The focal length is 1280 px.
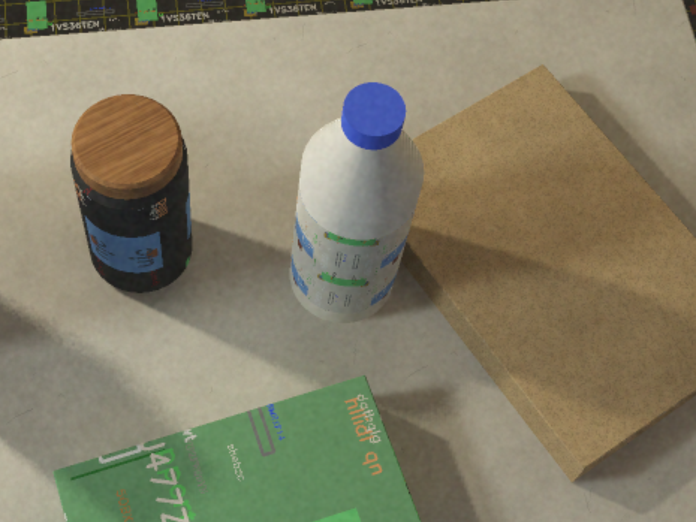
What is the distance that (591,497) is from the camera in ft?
2.400

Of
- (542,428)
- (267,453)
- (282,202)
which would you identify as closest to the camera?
(267,453)

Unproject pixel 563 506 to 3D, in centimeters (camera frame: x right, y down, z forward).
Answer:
(12.1, 13.8, 72.8)

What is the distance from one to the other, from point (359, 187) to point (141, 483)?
0.642ft

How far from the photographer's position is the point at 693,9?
1.923m

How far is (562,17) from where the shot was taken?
87.3cm

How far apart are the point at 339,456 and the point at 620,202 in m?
0.241

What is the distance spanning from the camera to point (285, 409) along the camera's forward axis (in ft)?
2.280

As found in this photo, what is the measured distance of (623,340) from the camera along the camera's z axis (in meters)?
0.745

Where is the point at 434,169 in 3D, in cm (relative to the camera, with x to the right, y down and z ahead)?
(5.3, -5.6, 78.2)

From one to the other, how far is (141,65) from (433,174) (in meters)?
0.207

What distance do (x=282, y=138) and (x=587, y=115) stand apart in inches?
7.60

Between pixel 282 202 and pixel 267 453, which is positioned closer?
pixel 267 453

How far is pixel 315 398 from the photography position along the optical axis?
2.293 feet

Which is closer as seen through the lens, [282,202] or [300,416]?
[300,416]

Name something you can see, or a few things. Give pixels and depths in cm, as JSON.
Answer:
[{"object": "bottle", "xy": [355, 207], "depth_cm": 63.8}, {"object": "jar", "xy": [133, 192], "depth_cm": 64.6}, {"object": "box", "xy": [244, 504], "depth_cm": 67.1}]

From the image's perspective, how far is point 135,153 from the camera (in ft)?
2.128

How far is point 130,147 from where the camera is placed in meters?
0.650
